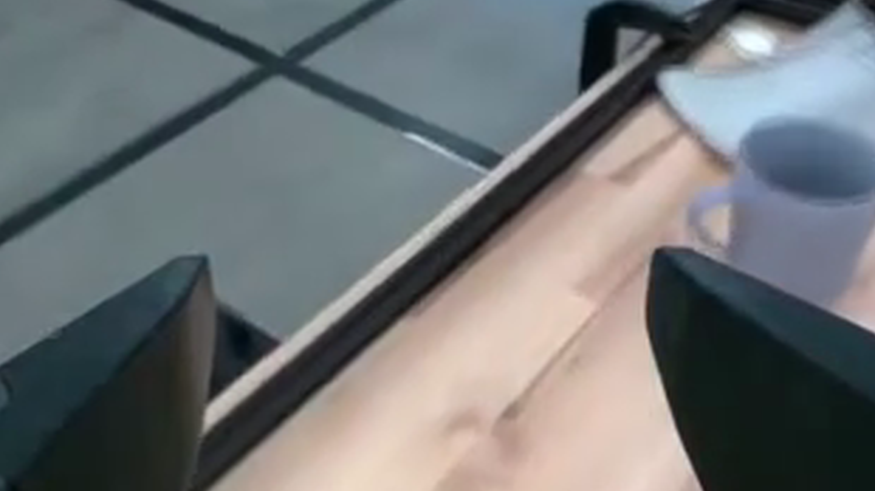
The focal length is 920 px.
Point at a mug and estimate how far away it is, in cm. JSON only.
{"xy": [814, 162], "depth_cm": 57.8}
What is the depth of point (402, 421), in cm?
54.4
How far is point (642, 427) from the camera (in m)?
0.526
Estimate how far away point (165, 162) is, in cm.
213.9
